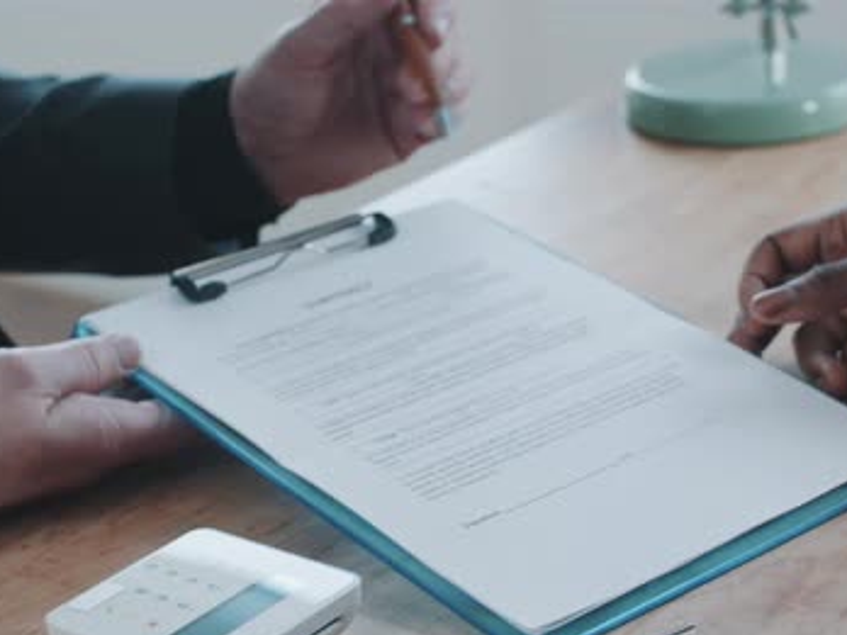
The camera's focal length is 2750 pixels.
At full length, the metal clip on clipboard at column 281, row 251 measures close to 10.3 centimeters.
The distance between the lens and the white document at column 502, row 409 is 109.0 centimeters.
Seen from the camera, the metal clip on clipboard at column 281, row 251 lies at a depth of 122.6 centimeters.
